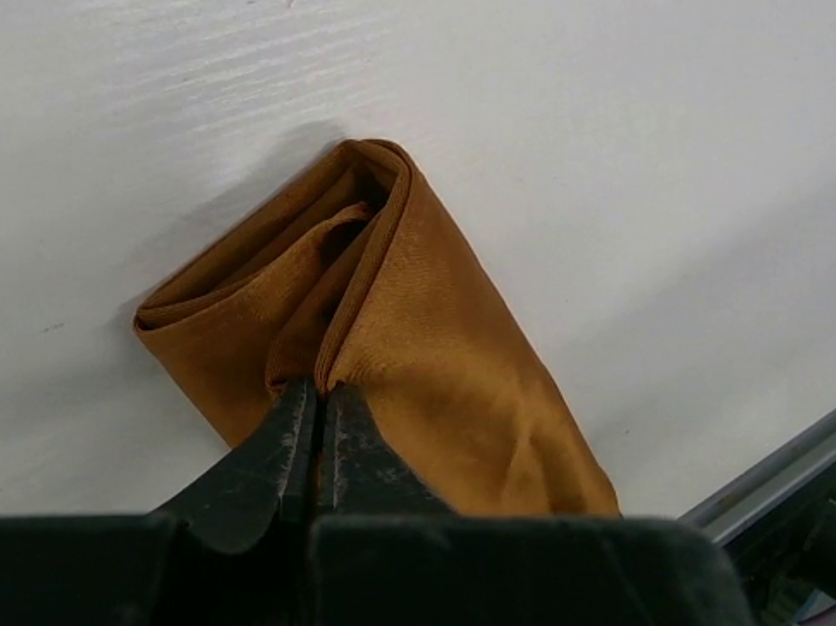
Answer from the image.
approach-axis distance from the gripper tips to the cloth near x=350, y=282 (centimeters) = 2.8
